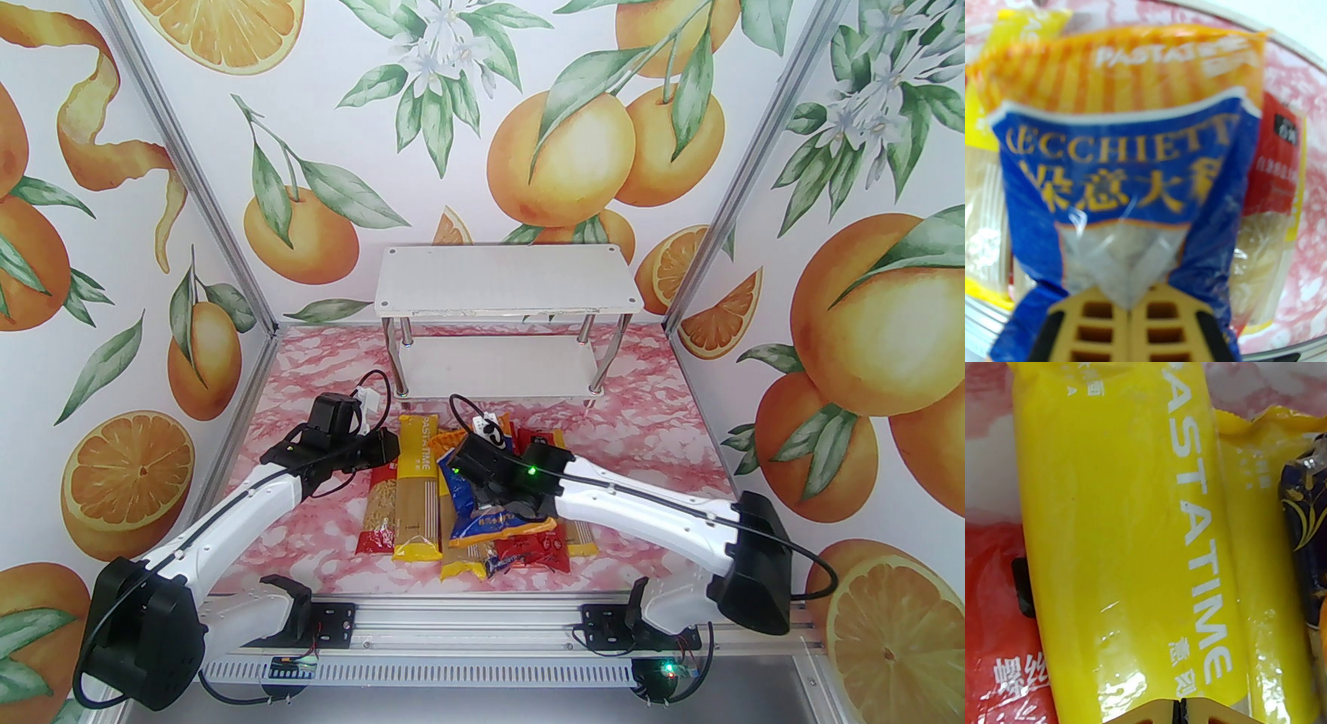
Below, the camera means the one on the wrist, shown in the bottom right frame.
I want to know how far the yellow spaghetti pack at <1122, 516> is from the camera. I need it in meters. 0.146 m.
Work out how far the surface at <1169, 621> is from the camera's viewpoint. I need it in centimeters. 15.7 cm.
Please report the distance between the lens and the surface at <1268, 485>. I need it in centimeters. 19.1 cm.
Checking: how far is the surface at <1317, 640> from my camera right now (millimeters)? 192 mm.
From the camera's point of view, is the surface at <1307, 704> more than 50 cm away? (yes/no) No.
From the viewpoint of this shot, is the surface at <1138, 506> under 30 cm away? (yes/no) Yes.
